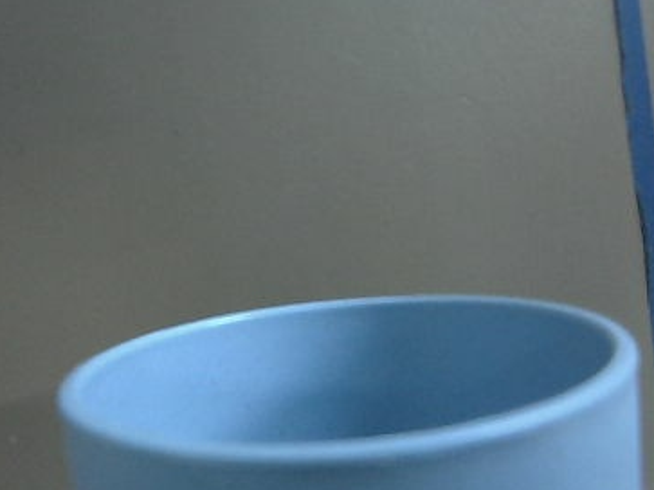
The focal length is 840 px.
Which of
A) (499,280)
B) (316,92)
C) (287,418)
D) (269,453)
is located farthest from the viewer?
(499,280)

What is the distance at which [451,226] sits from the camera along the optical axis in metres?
0.213

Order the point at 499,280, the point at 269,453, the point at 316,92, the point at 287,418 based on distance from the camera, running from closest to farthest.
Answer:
1. the point at 269,453
2. the point at 287,418
3. the point at 316,92
4. the point at 499,280

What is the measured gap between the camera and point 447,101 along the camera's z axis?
0.693ft

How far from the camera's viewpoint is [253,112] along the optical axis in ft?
0.632

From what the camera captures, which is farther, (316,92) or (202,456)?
(316,92)

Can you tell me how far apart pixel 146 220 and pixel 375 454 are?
0.097 metres

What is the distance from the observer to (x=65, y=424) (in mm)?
153

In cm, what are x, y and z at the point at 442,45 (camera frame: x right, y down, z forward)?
(2.9, -5.0, 21.0)

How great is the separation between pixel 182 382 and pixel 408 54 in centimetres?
9.8

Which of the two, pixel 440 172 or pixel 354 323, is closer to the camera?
pixel 354 323

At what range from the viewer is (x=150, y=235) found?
18.5 centimetres

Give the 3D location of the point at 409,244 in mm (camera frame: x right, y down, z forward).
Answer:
(20, 0, 209)

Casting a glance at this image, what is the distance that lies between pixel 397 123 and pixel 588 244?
0.065 metres

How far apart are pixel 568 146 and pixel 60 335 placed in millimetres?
138

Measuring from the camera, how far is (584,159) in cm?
22.7

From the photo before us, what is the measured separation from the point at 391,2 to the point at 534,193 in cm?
6.2

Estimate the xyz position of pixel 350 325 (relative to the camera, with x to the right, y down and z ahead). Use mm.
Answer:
(5, 17, 177)

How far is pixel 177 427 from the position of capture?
6.16 inches

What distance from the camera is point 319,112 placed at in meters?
0.199

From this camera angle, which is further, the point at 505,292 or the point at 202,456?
the point at 505,292

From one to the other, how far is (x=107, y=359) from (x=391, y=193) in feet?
0.263

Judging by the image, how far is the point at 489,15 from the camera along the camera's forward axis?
214mm
